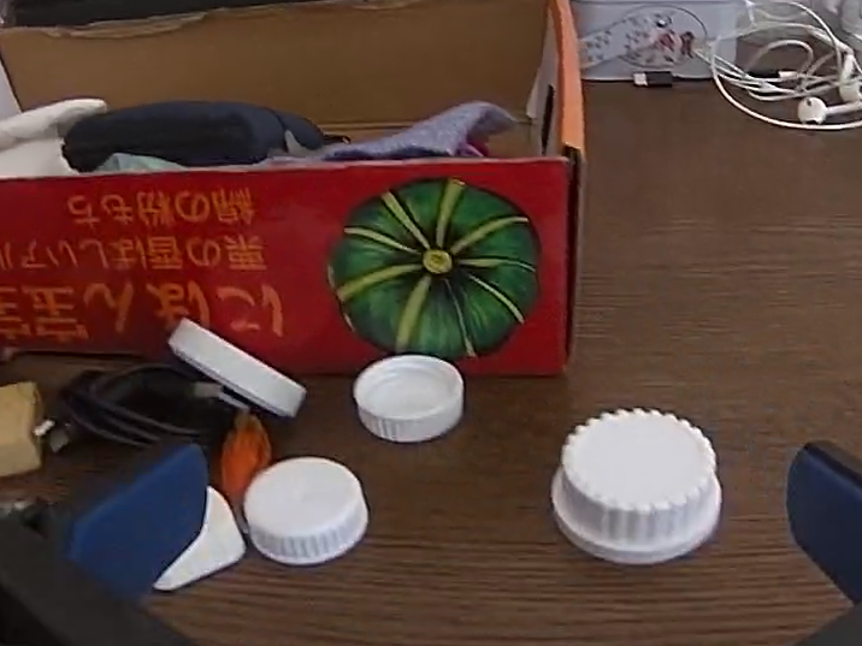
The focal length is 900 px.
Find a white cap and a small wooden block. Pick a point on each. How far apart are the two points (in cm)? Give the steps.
White cap: at (635, 489), depth: about 19.9 cm
Small wooden block: at (0, 445), depth: about 22.2 cm
Offset in the image plane: about 17.3 cm
Depth offset = 22.2 - 19.9 = 2.3 cm
Distance = sqrt(offset in the image plane^2 + depth offset^2) = sqrt(17.3^2 + 2.3^2) = 17.5 cm
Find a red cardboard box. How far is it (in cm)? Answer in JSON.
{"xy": [314, 266], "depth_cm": 25.0}
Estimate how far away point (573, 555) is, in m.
0.203
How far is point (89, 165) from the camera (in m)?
0.294
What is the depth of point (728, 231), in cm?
35.3
